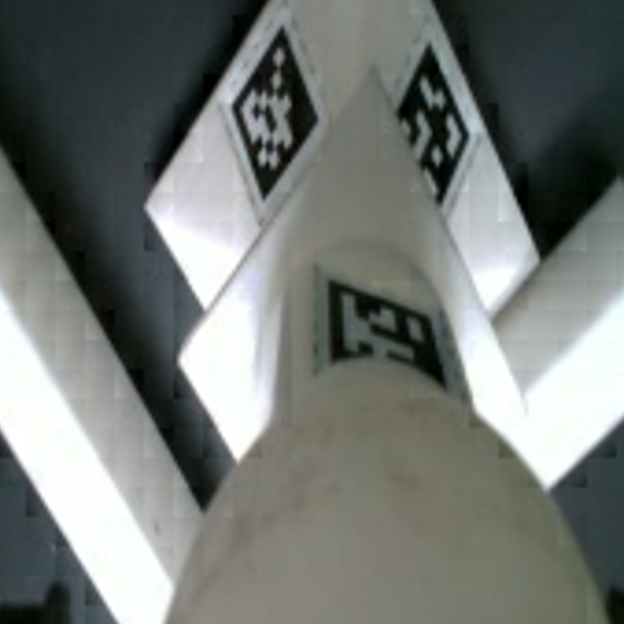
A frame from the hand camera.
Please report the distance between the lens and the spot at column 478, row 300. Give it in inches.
Depth: 5.0 in.
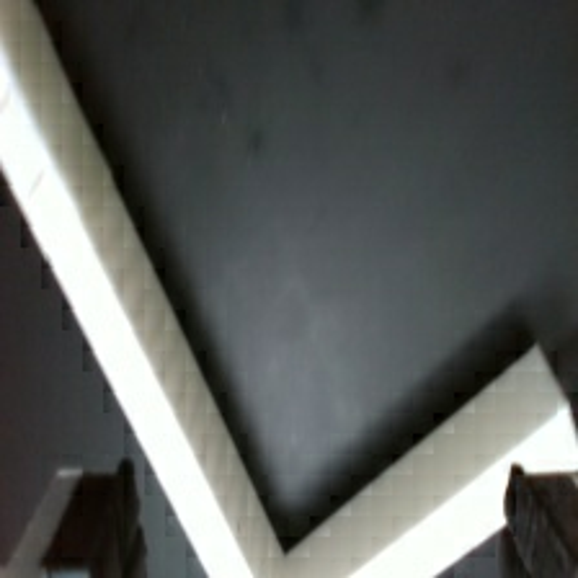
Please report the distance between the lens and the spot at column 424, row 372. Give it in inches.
Depth: 8.3 in.
